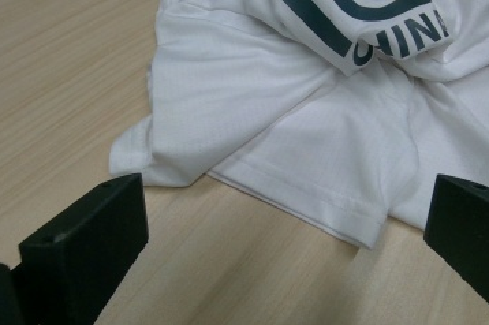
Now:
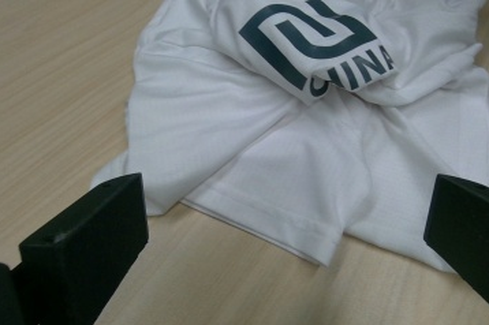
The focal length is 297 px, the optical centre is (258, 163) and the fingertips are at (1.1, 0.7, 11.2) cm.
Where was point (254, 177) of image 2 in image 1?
[288, 150]
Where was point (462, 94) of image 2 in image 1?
out of view
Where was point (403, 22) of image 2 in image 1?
out of view
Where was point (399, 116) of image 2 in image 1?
[446, 92]
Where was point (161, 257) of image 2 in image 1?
[186, 232]
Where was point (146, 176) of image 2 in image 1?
[172, 144]
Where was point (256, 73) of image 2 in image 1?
[291, 38]
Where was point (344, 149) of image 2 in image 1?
[389, 123]
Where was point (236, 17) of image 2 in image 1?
out of view
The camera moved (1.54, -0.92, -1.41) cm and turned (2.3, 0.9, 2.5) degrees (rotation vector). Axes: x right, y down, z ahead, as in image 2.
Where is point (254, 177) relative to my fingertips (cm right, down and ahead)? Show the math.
In image 1: (288, 150)
Lens distortion: small
With the camera's turn undone = (288, 150) rotated by (-2.3, -0.9, -2.5) degrees = (283, 161)
Parallax in x = 283 - 254 = 29 px
Pixels from centre = 283 - 258 = 25 px
Depth = (focal length × move right - pixels from centre × move ahead) / parallax = (297 × 1.54 - 25 × (-1.41)) / 29 = (457.38 - (-35.25)) / 29 = 492.63 / 29 = 17.0 cm
Right of the camera = (x - centre x) × depth / focal length = (254 - 258) × 17.0 / 297 = -0.2 cm
Down from the camera = (y - centre y) × depth / focal length = (177 - 163) × 17.0 / 297 = 0.8 cm
From the fingertips = (right, down, depth) - fingertips = (-0.2, 0.8, 17.0) - (1.1, 0.7, 11.2) = (-1.3, 0.1, 5.8) cm
Between the fingers? no
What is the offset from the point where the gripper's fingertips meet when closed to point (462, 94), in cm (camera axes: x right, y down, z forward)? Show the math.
In image 1: out of view, so can't triangulate
Estimated depth ≈ 21.0 cm
Right of the camera ≈ 14.6 cm
Down from the camera ≈ -4.9 cm
From the fingertips = (right, down, depth) - fingertips = (14.6, -4.9, 21.0) - (1.1, 0.7, 11.2) = (13.5, -5.6, 9.8) cm
Between the fingers? no
